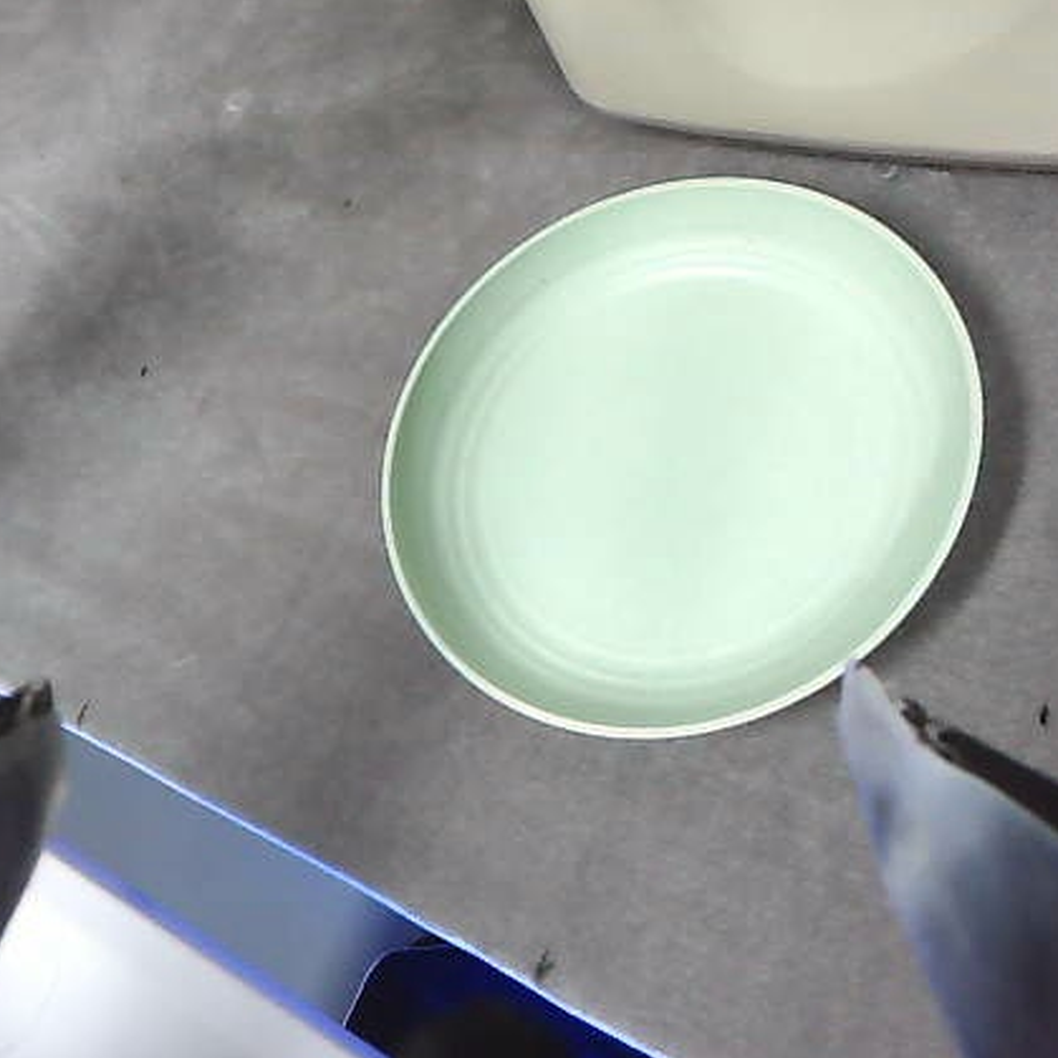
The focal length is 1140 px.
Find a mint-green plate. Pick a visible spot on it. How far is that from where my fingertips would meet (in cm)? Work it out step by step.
Where the fingertips would meet: at (463, 713), depth ≈ 13.4 cm
Mint-green plate: at (688, 433), depth ≈ 38.7 cm
Forward = object depth - fingertip depth = 38.7 - 13.4 = 25.3 cm
Right of the fingertips ≈ 7.6 cm
Down from the fingertips ≈ -4.7 cm
Distance = √(forward² + right² + down²) = √(25.3² + 7.6² + (-4.7)²) = 26.8 cm
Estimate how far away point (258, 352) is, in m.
0.492
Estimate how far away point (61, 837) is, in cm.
44.4
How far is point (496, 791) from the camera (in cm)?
37.4
